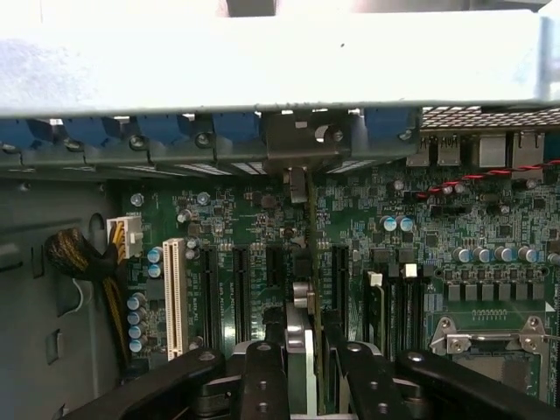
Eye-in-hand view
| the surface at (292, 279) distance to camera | 21.6 cm. |
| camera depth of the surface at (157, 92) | 6.4 cm. |
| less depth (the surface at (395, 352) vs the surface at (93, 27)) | The surface at (93, 27). |
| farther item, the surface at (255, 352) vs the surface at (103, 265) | The surface at (103, 265). |
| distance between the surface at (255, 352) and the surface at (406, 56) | 8.9 cm. |
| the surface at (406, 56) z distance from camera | 6.2 cm. |
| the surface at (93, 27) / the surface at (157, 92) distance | 1.6 cm. |
